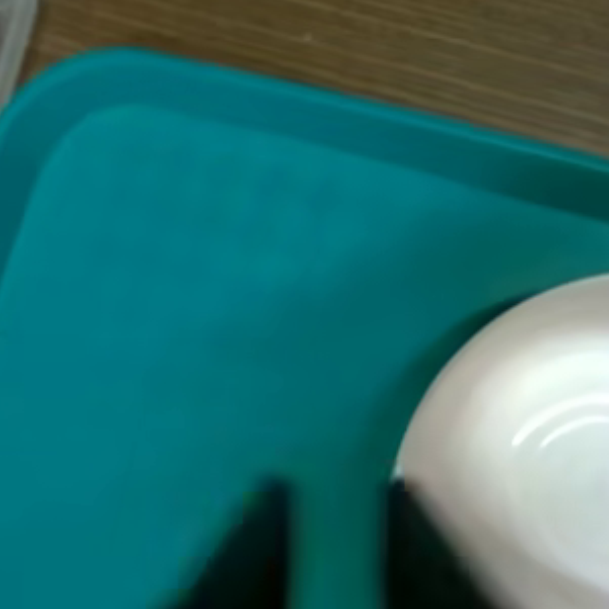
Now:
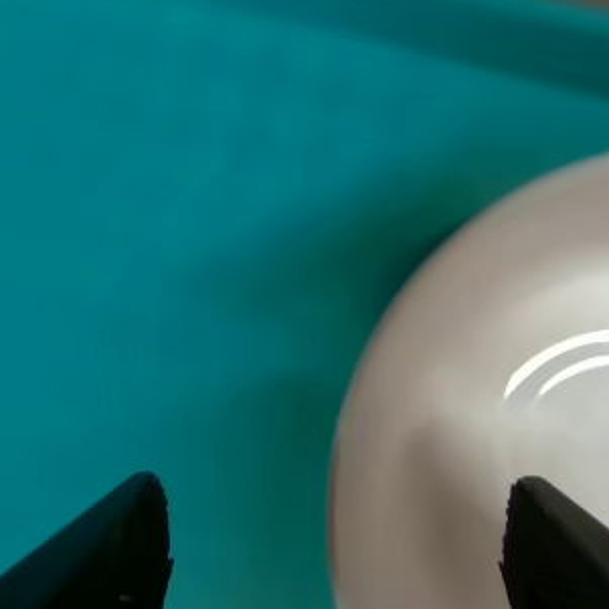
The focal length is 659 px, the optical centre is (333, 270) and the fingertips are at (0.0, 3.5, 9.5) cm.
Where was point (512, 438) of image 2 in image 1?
[521, 477]
